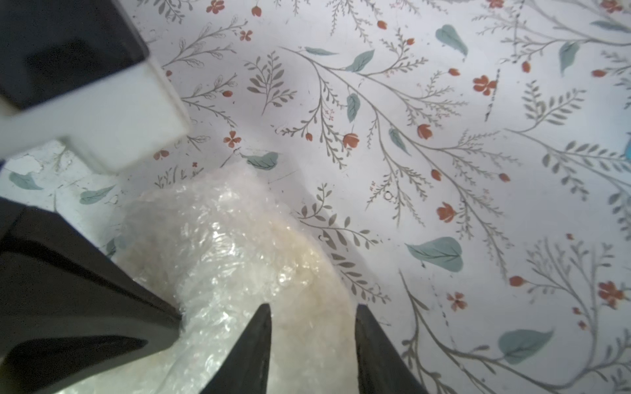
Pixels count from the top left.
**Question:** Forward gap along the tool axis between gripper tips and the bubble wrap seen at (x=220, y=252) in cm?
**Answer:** Close to 3.3 centimetres.

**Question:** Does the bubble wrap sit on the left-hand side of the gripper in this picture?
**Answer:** yes

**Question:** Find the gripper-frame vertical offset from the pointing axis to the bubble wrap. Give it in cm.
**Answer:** Target offset 0.6 centimetres up.

